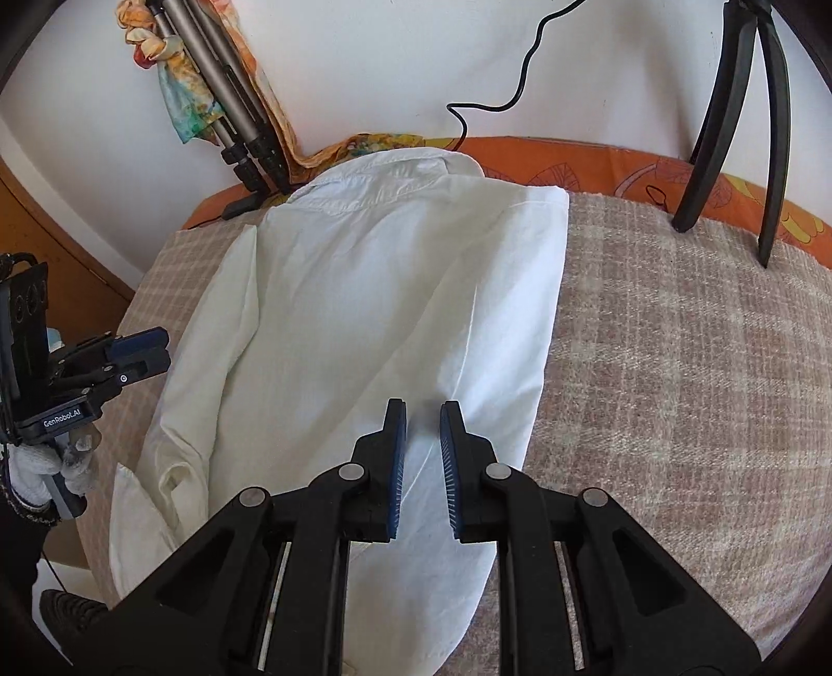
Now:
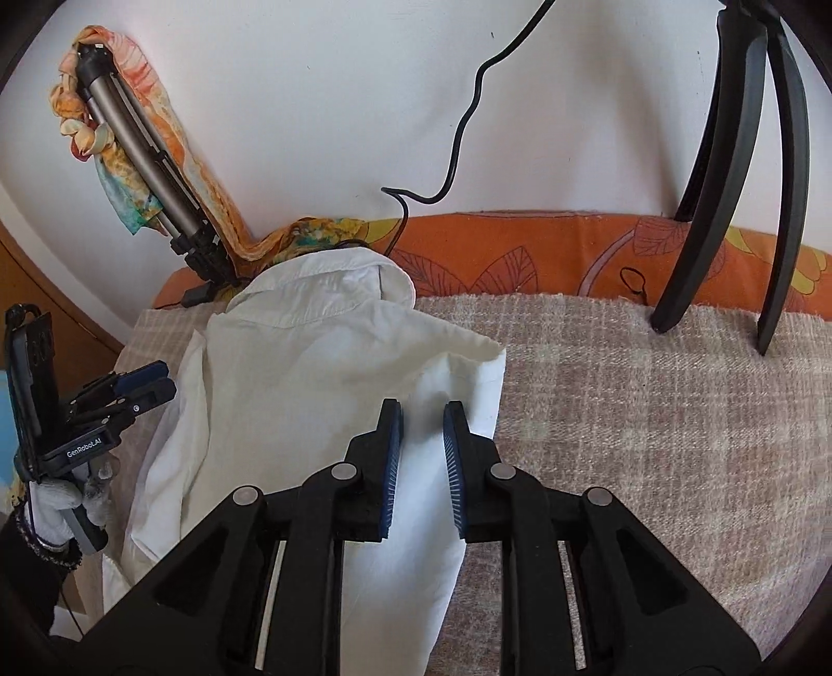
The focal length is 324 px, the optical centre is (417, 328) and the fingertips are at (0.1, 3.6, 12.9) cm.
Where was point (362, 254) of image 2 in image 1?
[432, 149]
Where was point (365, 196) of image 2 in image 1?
[425, 115]
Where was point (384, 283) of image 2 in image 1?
[453, 171]
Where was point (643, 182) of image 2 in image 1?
[664, 130]
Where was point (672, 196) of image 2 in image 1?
[687, 145]
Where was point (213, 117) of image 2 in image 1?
[288, 38]
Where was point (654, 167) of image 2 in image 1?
[673, 121]
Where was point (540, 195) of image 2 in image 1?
[579, 129]
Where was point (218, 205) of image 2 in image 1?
[281, 115]
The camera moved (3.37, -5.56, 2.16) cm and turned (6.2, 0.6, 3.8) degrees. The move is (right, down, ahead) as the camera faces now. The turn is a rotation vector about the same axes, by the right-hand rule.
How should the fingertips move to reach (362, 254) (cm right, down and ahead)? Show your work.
In image 1: (432, 149)
Lens distortion: too large to triangulate
Depth by eye ~ 18.6 cm
Right of the camera ~ -3.3 cm
Down from the camera ~ -4.4 cm
Offset = (right, down, depth) - fingertips = (-3.3, -4.4, 18.6) - (0.1, 3.6, 12.9) = (-3.4, -8.0, 5.7) cm
Between the fingers? no
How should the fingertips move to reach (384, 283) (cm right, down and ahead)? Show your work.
In image 1: (453, 171)
Lens distortion: too large to triangulate
Depth by eye ~ 17.4 cm
Right of the camera = (x - centre x) * depth / focal length = (384 - 417) * 17.4 / 324 = -1.8 cm
Down from the camera = (y - centre y) * depth / focal length = (283 - 328) * 17.4 / 324 = -2.4 cm
Offset = (right, down, depth) - fingertips = (-1.8, -2.4, 17.4) - (0.1, 3.6, 12.9) = (-1.9, -6.0, 4.5) cm
Between the fingers? no
